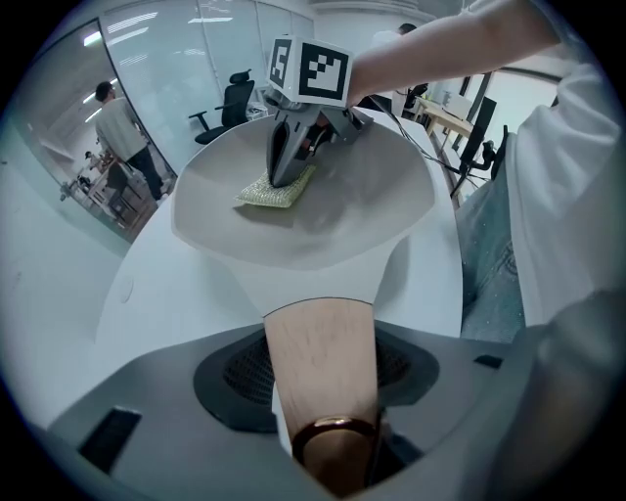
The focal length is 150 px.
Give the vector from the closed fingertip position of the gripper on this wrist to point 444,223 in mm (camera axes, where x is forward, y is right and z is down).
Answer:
(96, 219, -97)

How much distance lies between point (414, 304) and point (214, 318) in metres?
0.252

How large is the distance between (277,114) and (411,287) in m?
0.291

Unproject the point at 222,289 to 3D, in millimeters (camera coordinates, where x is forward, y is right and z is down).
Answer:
(175, -122, 54)

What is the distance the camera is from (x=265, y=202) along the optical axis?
7.45 inches

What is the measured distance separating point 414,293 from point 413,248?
6.6cm

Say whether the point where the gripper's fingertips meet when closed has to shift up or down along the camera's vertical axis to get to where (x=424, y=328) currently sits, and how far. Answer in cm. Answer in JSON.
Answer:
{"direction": "down", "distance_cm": 4.4}

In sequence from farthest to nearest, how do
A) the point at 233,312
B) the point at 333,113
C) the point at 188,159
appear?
the point at 188,159 → the point at 233,312 → the point at 333,113

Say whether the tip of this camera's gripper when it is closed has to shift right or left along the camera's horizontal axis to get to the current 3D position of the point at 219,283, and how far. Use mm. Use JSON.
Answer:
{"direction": "left", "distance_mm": 136}

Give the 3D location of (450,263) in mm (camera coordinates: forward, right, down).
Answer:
(174, 205, 23)

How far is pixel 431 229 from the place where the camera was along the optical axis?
20.2cm

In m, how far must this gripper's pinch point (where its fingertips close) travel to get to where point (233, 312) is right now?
0.123

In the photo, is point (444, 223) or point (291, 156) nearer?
point (291, 156)

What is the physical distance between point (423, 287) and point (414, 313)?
38 millimetres

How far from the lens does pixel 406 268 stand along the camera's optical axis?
178 mm

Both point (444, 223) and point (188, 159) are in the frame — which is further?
point (188, 159)

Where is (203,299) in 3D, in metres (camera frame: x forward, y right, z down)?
(0.169, -0.150, 0.070)

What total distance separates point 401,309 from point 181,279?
31.4 cm

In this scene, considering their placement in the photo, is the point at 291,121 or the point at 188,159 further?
the point at 188,159

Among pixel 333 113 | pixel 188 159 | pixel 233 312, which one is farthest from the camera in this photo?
pixel 188 159

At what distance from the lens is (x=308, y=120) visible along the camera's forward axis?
125 millimetres

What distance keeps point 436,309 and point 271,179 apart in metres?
0.290

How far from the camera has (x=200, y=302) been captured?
16.7 centimetres

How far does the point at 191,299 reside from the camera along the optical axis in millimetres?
168

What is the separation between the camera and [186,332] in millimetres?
148

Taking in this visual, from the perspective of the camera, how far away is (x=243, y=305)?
0.165 metres

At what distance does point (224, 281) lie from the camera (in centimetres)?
18.0
